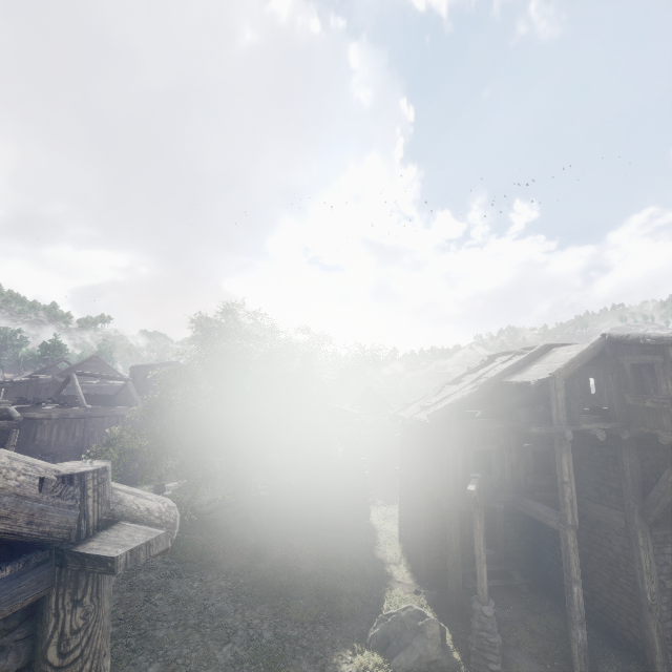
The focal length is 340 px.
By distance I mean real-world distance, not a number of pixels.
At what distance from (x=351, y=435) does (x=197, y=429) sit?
8.29m

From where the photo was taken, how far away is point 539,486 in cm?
1278

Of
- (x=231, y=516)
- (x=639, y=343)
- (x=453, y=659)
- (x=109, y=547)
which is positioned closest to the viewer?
(x=109, y=547)

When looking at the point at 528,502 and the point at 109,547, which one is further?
the point at 528,502

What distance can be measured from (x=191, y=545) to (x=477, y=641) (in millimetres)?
12424

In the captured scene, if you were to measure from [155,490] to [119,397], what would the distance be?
54.7 feet

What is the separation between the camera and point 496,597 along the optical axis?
507 inches

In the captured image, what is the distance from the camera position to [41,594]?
2.36m

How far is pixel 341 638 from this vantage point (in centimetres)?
1023

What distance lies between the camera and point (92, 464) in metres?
2.86

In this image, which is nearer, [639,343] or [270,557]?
[639,343]

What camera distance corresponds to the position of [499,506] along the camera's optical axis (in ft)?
39.1

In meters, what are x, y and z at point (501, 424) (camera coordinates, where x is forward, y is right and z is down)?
(12.93, 6.36, 3.41)

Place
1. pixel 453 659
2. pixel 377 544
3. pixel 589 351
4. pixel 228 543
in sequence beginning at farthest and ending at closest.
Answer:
1. pixel 377 544
2. pixel 228 543
3. pixel 589 351
4. pixel 453 659

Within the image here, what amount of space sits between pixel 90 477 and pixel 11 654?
44.0 inches

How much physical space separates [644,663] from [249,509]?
14.0 m

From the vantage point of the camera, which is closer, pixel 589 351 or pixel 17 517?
pixel 17 517

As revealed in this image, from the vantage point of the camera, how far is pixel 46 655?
2.36 m

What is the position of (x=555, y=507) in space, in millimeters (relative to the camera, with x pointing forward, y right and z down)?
(12602, 8250, 6439)

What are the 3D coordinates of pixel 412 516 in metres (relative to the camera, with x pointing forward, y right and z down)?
(15.39, 3.49, 8.25)

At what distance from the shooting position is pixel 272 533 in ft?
58.7

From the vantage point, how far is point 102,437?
2802cm

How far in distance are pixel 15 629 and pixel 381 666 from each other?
10.3 meters
